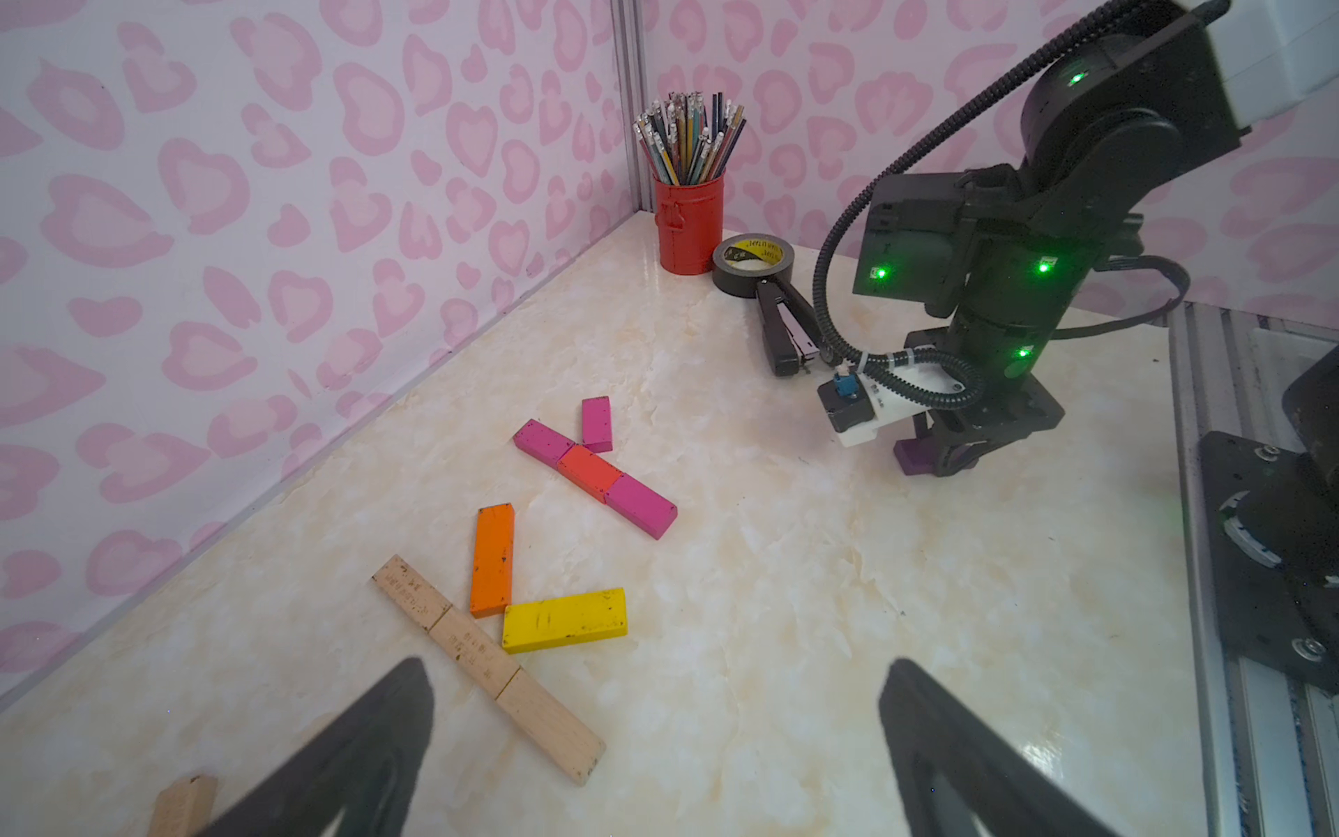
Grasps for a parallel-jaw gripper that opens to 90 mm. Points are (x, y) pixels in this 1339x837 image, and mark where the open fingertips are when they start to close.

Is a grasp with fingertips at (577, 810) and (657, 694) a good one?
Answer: No

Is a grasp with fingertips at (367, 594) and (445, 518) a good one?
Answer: No

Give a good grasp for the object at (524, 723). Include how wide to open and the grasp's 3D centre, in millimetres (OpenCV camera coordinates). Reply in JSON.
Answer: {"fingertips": [[453, 685], [532, 589]], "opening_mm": 79, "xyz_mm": [-121, 155, 354]}

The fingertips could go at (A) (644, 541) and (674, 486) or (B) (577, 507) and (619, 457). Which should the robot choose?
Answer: B

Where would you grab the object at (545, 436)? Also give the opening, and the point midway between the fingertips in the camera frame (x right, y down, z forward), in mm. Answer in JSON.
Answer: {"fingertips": [[573, 495], [626, 437]], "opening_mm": 79, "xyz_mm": [-52, 44, 451]}

